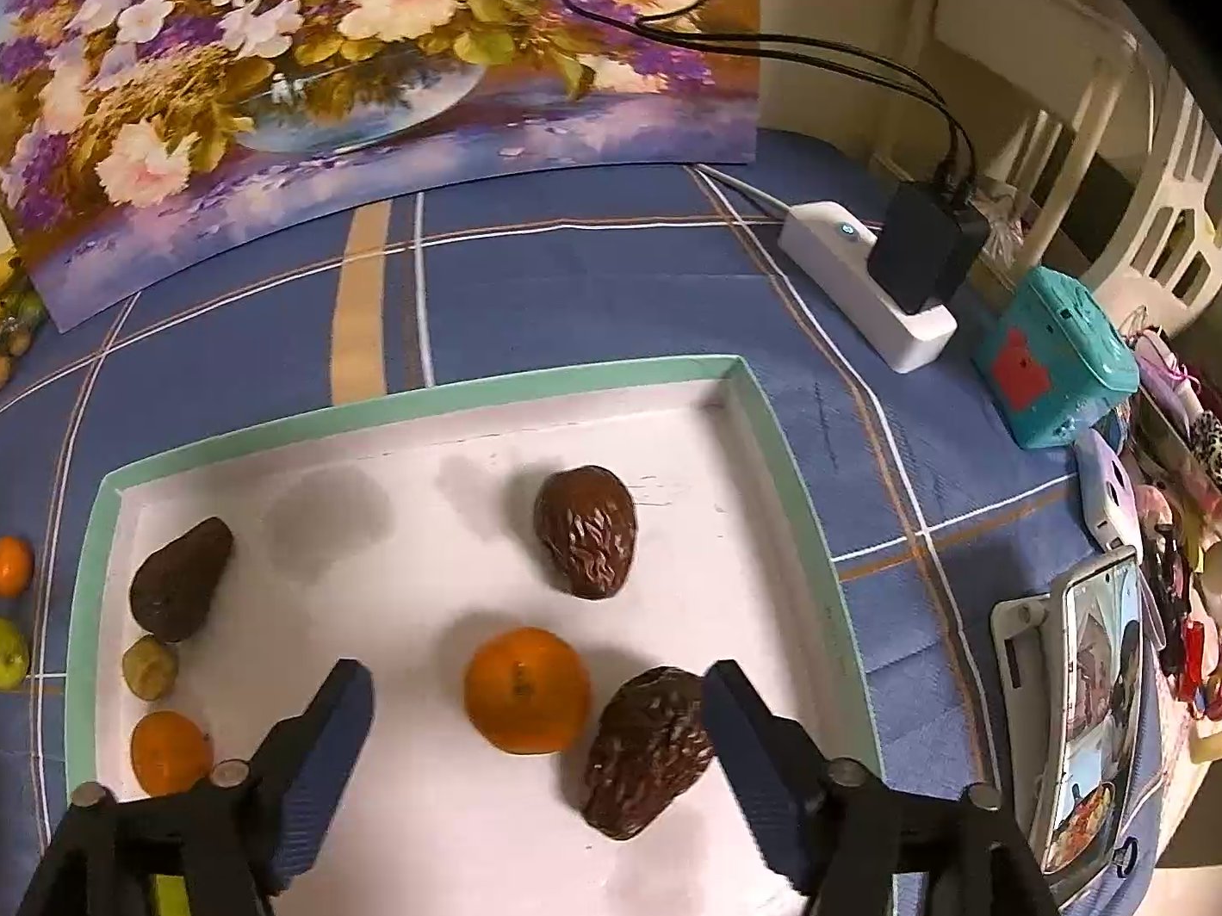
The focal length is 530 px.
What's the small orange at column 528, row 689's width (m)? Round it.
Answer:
0.04 m
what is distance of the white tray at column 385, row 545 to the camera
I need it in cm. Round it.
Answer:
20 cm
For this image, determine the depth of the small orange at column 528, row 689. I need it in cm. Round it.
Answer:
14 cm
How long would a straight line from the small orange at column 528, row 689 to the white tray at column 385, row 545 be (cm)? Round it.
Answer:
9 cm
